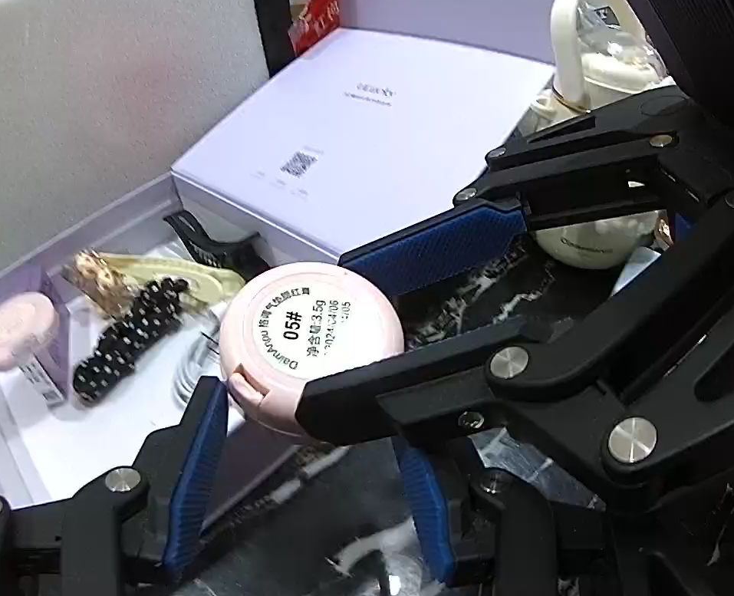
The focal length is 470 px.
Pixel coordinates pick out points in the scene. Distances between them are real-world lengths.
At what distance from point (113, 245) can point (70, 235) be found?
37 mm

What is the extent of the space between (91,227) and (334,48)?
0.849ft

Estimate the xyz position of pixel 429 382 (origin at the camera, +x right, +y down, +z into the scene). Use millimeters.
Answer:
(12, 16, 90)

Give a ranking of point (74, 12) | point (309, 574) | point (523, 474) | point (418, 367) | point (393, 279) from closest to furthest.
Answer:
point (418, 367)
point (393, 279)
point (309, 574)
point (523, 474)
point (74, 12)

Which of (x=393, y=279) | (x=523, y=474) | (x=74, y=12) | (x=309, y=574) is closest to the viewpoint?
(x=393, y=279)

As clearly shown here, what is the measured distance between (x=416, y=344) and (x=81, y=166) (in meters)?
0.280

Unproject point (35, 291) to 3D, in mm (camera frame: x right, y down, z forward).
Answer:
(-211, -2, 248)

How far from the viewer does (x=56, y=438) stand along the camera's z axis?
0.227 meters

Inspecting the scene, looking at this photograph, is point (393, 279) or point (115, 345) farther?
point (115, 345)

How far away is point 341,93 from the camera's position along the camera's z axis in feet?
1.092

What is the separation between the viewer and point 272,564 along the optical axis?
18.9cm

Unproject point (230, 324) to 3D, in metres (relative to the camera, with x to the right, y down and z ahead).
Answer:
(-0.034, 0.007, 0.115)

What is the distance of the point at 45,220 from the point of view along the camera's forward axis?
11.87 inches

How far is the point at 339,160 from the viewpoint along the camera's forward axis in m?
0.291

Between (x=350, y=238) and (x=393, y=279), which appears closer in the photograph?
(x=393, y=279)

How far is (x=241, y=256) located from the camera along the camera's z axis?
30.4cm

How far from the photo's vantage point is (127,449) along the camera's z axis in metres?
0.227

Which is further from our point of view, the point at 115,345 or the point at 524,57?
the point at 524,57

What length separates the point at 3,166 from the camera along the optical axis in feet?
0.867

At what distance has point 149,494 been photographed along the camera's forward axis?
0.238ft

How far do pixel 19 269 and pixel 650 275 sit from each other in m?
0.350

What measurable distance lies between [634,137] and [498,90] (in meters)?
0.207

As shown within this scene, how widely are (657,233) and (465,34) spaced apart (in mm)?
223
